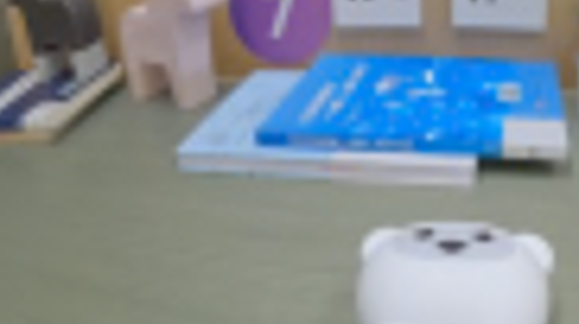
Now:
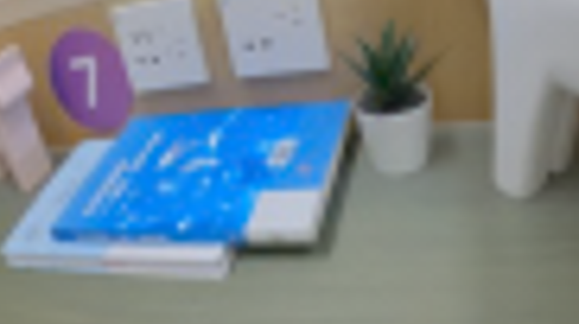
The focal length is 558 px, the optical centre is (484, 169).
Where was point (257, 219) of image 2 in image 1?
[510, 136]
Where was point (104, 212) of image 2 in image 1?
[327, 120]
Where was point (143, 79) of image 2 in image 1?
[348, 15]
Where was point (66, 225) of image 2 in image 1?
[277, 130]
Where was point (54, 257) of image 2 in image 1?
[255, 160]
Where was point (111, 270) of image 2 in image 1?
[333, 175]
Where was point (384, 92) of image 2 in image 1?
out of view
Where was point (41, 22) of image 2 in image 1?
out of view
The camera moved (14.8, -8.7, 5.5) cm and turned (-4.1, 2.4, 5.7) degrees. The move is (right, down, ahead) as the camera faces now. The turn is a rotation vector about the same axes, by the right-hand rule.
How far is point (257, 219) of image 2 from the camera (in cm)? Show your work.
Same point in image 1: (510, 136)
Lens distortion: too large to triangulate
Depth by eye ≈ 34.9 cm
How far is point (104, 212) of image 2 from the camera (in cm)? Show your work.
Same point in image 1: (327, 120)
Lens distortion: too large to triangulate
Depth by eye ≈ 35.8 cm
